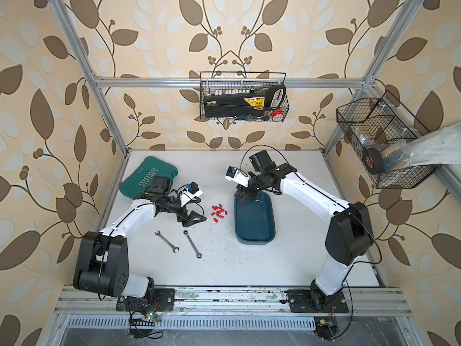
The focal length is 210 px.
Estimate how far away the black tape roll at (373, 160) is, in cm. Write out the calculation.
Endpoints: (367, 148), (379, 172)
True span ≈ 8.5 cm
Span in pixels = √((379 - 367)² + (172 - 148)²) = 27 px
Distance from the camera = focal length · true span / span in pixels = 210 · 8.5 / 27 = 66.1 cm
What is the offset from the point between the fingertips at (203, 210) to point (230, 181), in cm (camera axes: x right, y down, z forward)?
10.2, -11.4, -3.4
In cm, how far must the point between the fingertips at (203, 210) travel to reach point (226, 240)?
18.4
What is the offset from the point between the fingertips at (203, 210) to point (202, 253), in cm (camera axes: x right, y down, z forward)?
-0.8, 18.4, 4.5
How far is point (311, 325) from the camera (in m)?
0.713
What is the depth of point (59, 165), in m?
0.771
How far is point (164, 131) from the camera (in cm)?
116.4
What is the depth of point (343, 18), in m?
0.767
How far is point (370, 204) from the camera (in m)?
0.935
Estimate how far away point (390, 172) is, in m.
0.636
